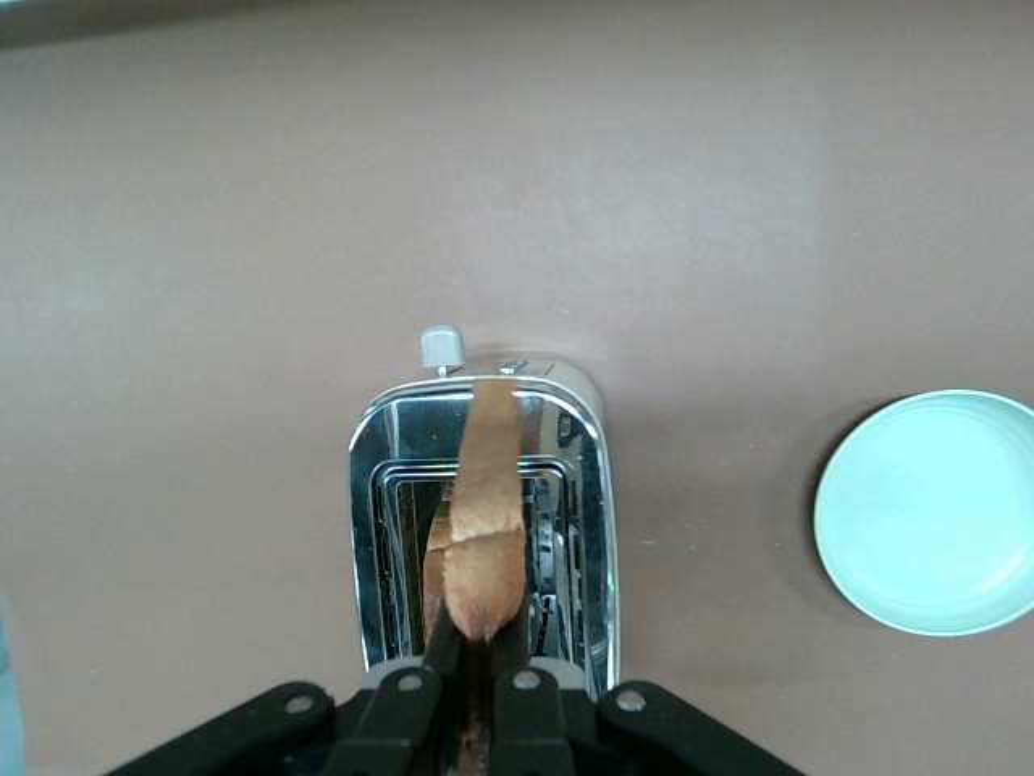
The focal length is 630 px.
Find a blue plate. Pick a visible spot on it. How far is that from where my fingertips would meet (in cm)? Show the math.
Where the fingertips would meet: pixel (482, 631), depth ≈ 16.4 cm
Blue plate: pixel (924, 501), depth ≈ 50.1 cm
Ahead = object depth - fingertip depth = 50.1 - 16.4 = 33.7 cm
Right of the fingertips ≈ 33.5 cm
Down from the fingertips ≈ 2.4 cm
Total distance = sqrt(ahead^2 + right^2 + down^2) = sqrt(33.7^2 + 33.5^2 + 2.4^2) = 47.6 cm
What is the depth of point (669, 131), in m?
0.490
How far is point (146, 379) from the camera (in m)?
0.564
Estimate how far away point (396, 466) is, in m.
0.357
